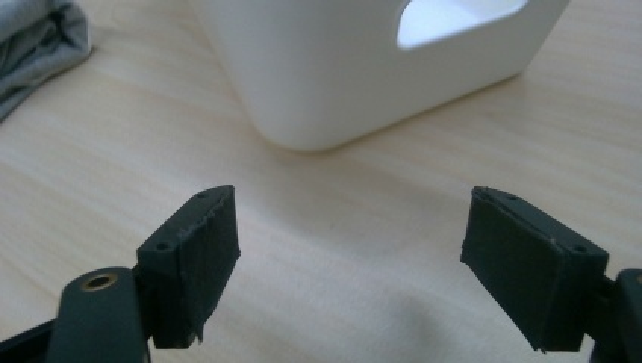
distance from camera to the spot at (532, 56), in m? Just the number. 0.187
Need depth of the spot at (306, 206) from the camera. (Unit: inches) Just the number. 6.1
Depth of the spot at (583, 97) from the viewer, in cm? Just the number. 18.9
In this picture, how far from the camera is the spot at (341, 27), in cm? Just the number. 10.6
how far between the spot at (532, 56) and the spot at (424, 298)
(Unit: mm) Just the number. 154
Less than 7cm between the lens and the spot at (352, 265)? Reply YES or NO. NO
